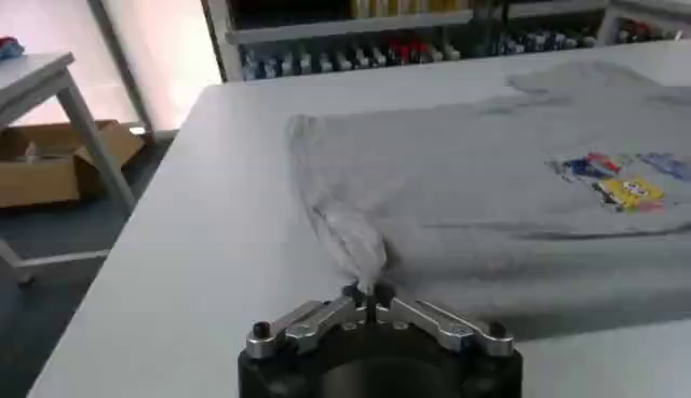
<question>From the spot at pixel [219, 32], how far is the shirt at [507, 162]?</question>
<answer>1150 mm.</answer>
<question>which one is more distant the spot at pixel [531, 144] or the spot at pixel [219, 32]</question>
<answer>The spot at pixel [219, 32].</answer>
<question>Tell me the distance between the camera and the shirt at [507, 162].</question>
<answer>376 mm.</answer>
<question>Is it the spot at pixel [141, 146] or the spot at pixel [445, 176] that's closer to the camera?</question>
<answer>The spot at pixel [445, 176].</answer>
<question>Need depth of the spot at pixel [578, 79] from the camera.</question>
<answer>549 mm.</answer>
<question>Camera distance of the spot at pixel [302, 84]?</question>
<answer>612 mm.</answer>
